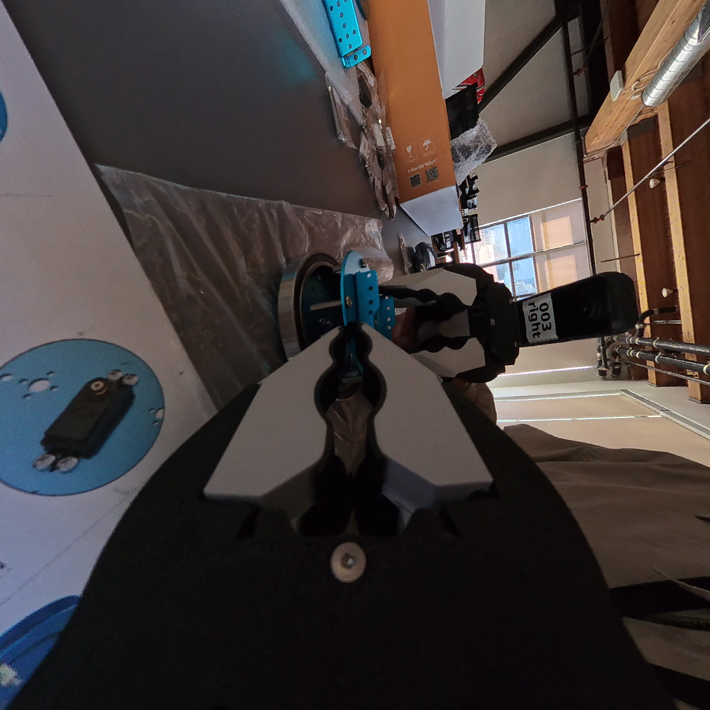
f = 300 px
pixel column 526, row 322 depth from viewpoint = 27 cm
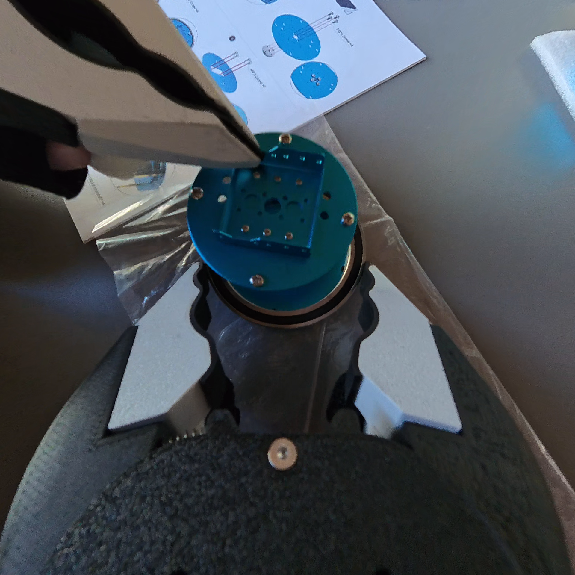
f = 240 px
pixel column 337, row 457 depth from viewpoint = 5 cm
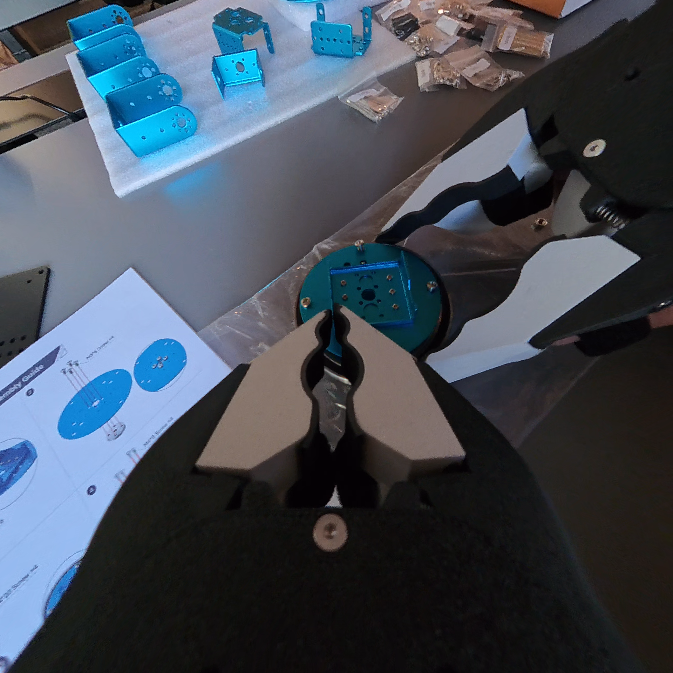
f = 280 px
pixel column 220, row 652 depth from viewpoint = 4 cm
